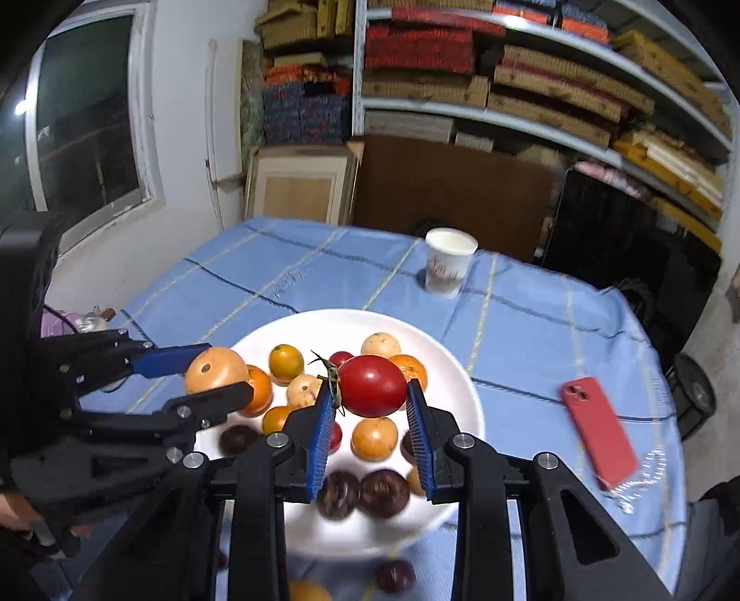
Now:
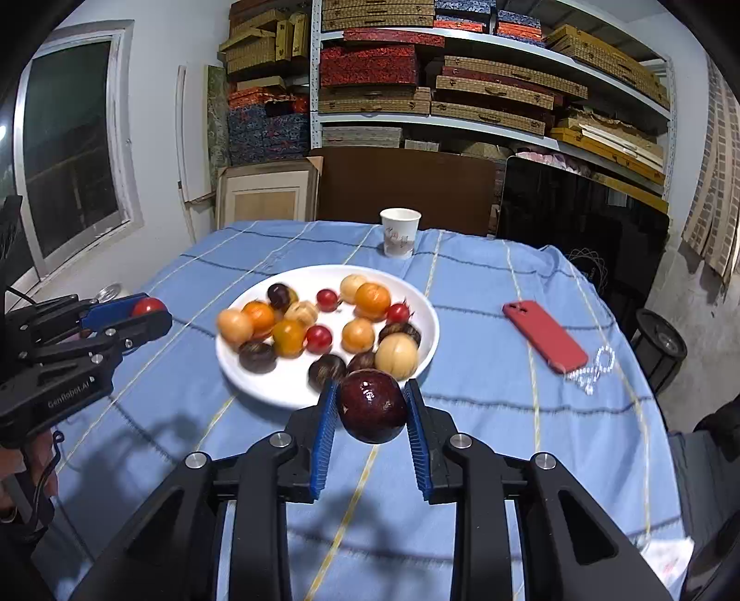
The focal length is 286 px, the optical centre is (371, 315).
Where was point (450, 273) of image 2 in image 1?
[503, 326]
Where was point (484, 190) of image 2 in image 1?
[537, 200]
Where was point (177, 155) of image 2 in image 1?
[205, 132]
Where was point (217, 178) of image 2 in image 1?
[249, 158]
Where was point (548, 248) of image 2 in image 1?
[611, 292]
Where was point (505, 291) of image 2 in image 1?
[563, 359]
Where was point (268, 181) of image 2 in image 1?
[303, 166]
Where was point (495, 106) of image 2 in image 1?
[558, 108]
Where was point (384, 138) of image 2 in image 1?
[432, 130]
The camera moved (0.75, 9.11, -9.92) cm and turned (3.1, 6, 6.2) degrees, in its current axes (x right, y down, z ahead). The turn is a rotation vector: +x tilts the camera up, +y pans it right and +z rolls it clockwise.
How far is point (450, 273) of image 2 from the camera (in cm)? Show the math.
Same point in image 1: (503, 326)
Lens distortion: too large to triangulate
Estimated depth ≈ 48.2 cm
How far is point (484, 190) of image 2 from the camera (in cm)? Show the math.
Same point in image 1: (537, 200)
Lens distortion: too large to triangulate
Estimated depth ≈ 112.2 cm
